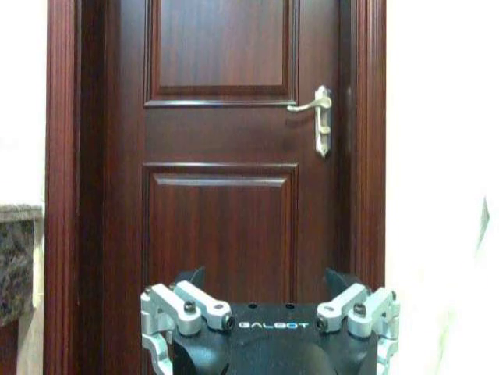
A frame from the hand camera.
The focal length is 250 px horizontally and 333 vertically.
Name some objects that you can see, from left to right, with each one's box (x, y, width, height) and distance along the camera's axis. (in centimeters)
1. stone countertop: [0, 204, 43, 123], 57.5 cm
2. dark brown wooden door: [103, 0, 240, 374], 72.6 cm
3. silver door handle: [287, 86, 45, 72], 69.2 cm

